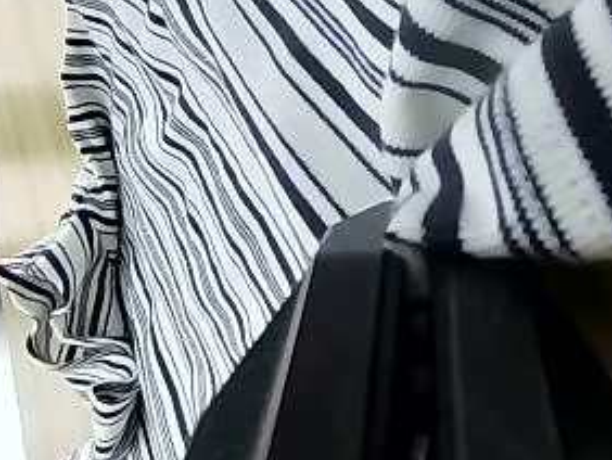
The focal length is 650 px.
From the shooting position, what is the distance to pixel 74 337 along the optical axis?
37.4 centimetres

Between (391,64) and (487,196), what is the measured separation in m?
0.04

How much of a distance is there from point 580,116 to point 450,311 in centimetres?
2.3

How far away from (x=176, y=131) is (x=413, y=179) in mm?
167

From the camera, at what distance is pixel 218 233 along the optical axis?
0.20m

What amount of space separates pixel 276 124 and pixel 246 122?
18 millimetres

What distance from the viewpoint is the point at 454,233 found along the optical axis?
70 mm

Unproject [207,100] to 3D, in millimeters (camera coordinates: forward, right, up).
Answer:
(201, -28, 38)

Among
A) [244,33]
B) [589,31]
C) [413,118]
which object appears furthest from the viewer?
[244,33]

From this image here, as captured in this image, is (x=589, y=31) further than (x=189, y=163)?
No

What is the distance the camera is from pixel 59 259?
0.36 meters

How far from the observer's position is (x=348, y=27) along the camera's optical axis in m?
0.12

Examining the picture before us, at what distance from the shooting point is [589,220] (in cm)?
6.0

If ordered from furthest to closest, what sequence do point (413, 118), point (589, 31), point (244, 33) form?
point (244, 33), point (413, 118), point (589, 31)

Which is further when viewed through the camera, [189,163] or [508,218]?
[189,163]

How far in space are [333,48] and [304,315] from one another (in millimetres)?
93

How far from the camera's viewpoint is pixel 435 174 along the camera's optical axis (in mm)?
74

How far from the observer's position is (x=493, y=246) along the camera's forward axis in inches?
2.63

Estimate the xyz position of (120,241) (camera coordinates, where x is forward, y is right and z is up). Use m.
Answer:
(0.373, -0.094, -0.005)

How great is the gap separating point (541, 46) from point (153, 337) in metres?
0.28

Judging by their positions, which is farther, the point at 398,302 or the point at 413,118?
the point at 413,118

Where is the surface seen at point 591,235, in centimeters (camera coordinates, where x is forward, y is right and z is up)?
(6.0, 2.8, -0.1)

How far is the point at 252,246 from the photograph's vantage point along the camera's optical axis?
7.18 inches
